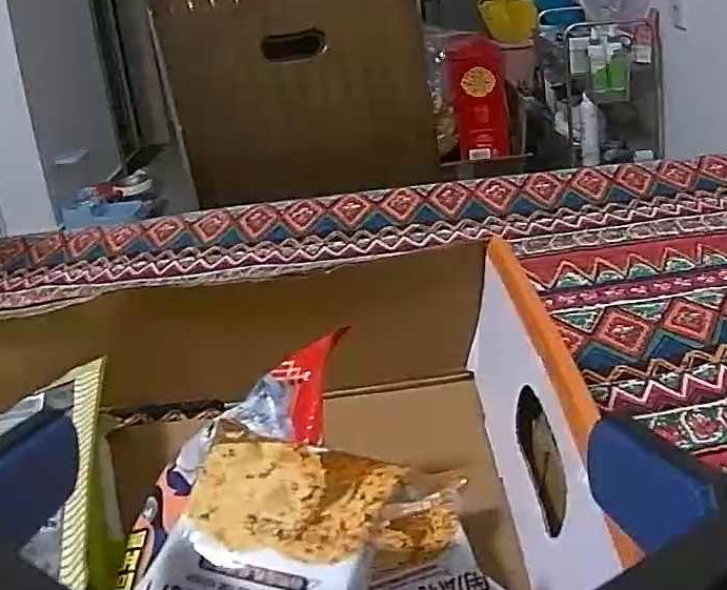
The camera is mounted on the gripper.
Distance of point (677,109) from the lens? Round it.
6 feet
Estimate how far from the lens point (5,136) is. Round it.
9 feet
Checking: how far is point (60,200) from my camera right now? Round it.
9 feet
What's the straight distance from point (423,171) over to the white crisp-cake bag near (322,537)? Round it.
3 feet
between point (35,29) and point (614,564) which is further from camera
point (35,29)
